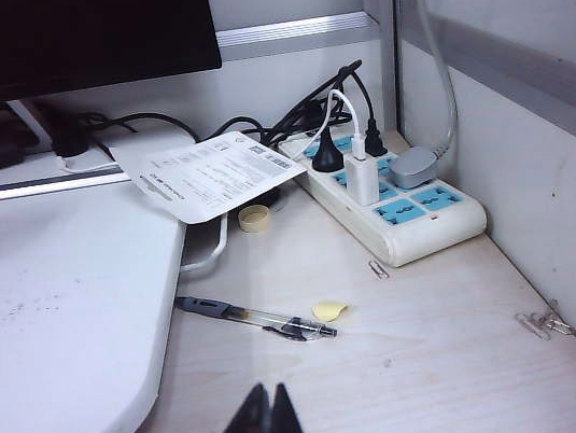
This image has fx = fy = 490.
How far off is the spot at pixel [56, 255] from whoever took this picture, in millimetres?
roughly 392 mm

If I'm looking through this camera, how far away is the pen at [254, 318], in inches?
roughly 14.9 in

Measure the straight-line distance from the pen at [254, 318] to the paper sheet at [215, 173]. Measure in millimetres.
roughly 162 mm

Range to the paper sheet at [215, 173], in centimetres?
roughly 47.8 cm

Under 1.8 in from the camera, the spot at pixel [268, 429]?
no

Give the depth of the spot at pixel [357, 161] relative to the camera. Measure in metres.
roughly 0.424 m

